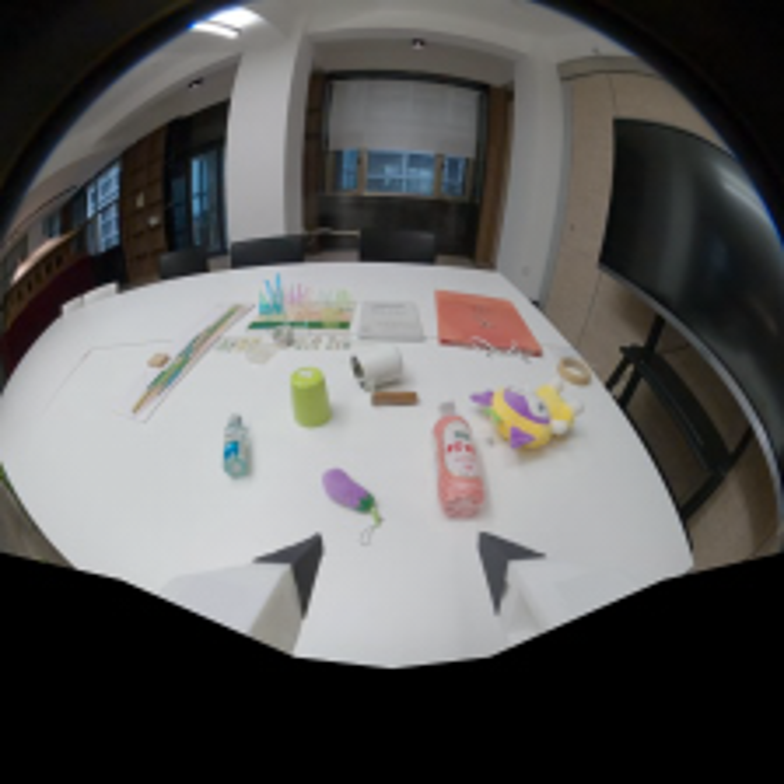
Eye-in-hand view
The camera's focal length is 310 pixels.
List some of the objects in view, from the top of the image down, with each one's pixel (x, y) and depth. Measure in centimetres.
black chair: [376, 243], 173.2 cm
black chair: [260, 250], 154.3 cm
black chair: [183, 260], 169.1 cm
orange folder: [463, 320], 88.4 cm
gray notebook: [379, 320], 84.3 cm
white cup: [372, 365], 58.4 cm
tape roll: [575, 372], 68.7 cm
green cylindrical container: [306, 383], 48.9 cm
yellow plush toy: [523, 418], 47.7 cm
small blue bottle: [236, 439], 44.8 cm
purple eggplant toy: [337, 484], 40.7 cm
pink bottle: [460, 491], 37.5 cm

